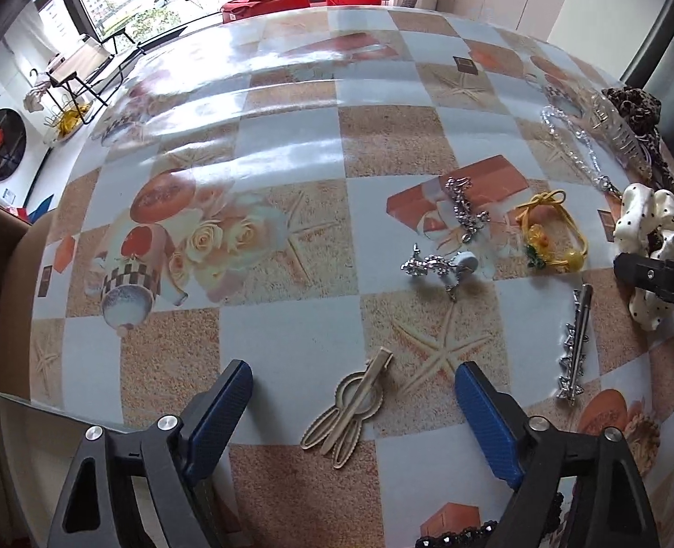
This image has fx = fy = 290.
Say which is more distant from the camera: the tan metal hair clip at <350, 408> or point <199, 219>.
Point <199, 219>

Give the depth of the silver bar clip at <574, 350> relative to the camera. Round it.
11 centimeters

please estimate depth for point <187, 415>
Round it.
7 centimeters

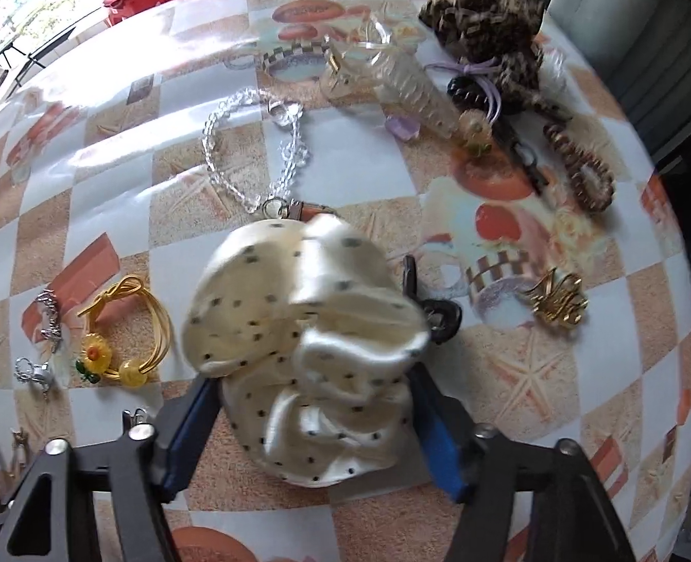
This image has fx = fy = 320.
Say which is more distant from the camera: the cream polka-dot scrunchie at <305, 348> or point <92, 140>.
Point <92, 140>

Give the depth of the gold brooch at <557, 300> relative to the camera. Round it.
13 centimeters

please estimate depth for point <531, 362>
Round it.
13 centimeters

